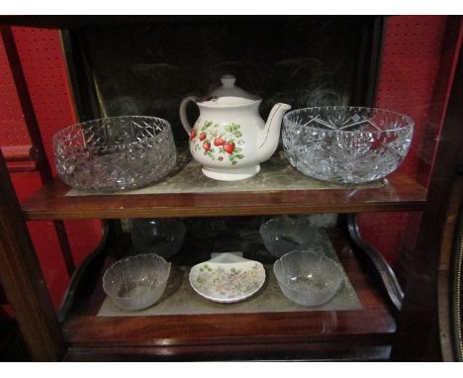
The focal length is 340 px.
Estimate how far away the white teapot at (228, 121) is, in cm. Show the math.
Endpoints: (179, 108), (290, 108)
Physical size ~ 19.2 cm
Apparent size = 290 - 179 = 111 px
Depth = focal length * physical size / apparent size = 340 * 19.2 / 111 = 58.8 cm
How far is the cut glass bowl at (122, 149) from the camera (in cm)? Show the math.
Endpoints: (55, 164), (176, 146)
Physical size ~ 21.7 cm
Apparent size = sqrt((176 - 55)**2 + (164 - 146)**2) = 122 px
Depth = focal length * physical size / apparent size = 340 * 21.7 / 122 = 60.5 cm
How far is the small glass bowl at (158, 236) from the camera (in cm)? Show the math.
Endpoints: (130, 235), (185, 235)
Physical size ~ 14.9 cm
Apparent size = 185 - 130 = 55 px
Depth = focal length * physical size / apparent size = 340 * 14.9 / 55 = 92.1 cm
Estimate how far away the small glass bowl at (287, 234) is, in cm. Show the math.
Endpoints: (259, 232), (316, 232)
Physical size ~ 15.5 cm
Apparent size = 316 - 259 = 57 px
Depth = focal length * physical size / apparent size = 340 * 15.5 / 57 = 92.5 cm
